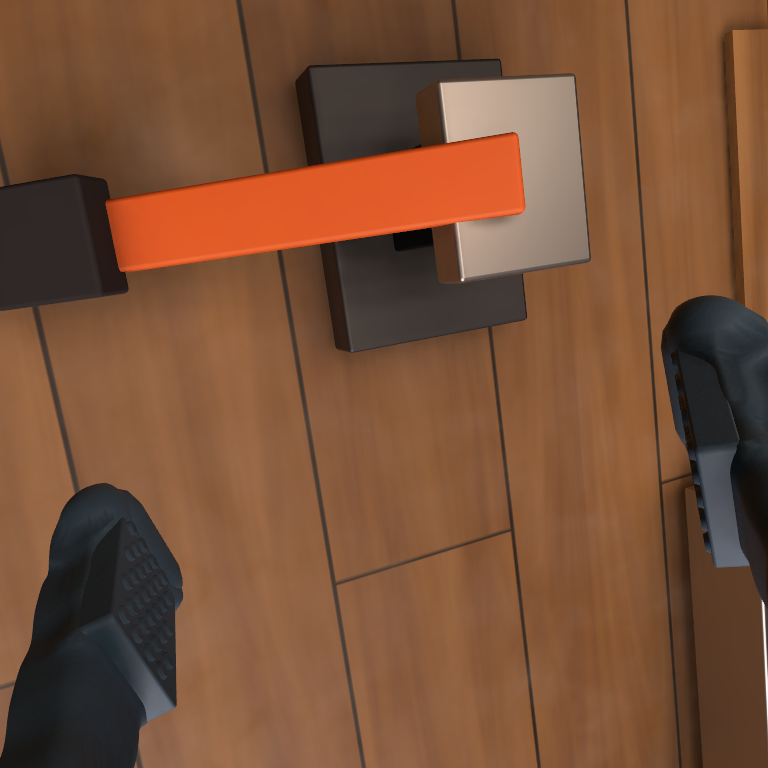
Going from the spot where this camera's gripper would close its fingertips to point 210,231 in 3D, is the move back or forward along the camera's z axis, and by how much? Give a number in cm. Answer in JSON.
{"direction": "forward", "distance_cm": 12.9}

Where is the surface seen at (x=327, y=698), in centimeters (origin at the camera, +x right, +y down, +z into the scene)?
(-3.0, 16.9, 37.2)

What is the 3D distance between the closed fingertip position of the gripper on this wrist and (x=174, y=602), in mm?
53

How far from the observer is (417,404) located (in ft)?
1.22

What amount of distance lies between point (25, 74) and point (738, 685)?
0.50 meters

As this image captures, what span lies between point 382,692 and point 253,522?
126 mm

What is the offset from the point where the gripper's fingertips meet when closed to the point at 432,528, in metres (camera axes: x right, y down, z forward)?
(0.024, 0.066, 0.248)

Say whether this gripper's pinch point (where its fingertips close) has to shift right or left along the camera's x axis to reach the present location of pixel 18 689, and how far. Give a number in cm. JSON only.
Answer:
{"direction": "left", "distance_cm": 5.4}

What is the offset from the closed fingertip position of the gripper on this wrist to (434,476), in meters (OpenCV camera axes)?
(0.024, 0.037, 0.245)

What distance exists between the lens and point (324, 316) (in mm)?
346

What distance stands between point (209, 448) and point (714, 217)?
0.34 metres

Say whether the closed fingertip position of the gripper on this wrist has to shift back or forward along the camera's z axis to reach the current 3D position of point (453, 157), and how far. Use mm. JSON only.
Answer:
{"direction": "forward", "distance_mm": 111}

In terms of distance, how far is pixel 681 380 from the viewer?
0.11 metres

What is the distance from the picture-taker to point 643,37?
397mm

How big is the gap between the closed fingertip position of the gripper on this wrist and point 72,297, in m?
0.18

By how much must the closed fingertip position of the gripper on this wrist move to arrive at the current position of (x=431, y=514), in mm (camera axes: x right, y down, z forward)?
(23, 58, 247)

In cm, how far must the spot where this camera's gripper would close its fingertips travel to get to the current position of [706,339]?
5.8

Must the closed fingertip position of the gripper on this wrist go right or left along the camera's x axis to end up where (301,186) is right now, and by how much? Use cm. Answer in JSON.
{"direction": "left", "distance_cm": 3.4}

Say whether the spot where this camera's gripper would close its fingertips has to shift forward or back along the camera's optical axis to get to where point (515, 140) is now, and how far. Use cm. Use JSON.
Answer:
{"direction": "forward", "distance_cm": 10.7}

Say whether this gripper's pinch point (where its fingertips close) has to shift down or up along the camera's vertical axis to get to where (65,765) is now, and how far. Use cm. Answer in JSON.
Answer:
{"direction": "down", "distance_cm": 3.2}
